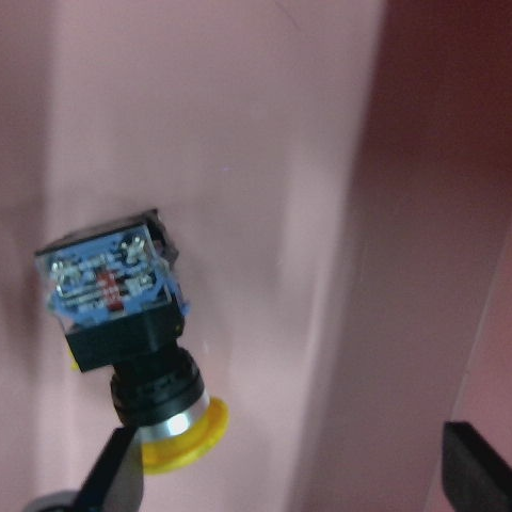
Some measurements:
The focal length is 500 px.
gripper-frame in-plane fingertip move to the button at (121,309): left by 1.9 in, then up by 1.8 in
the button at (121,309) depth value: 5.6 in
